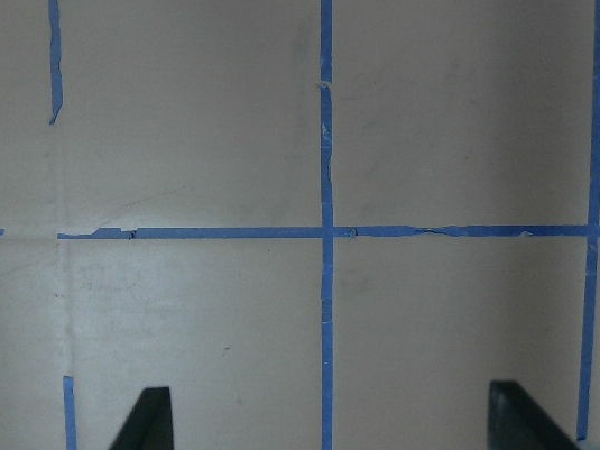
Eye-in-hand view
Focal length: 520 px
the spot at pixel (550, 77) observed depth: 18.0 inches
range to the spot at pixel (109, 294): 19.2 inches
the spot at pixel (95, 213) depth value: 18.8 inches
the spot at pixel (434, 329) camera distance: 19.2 inches
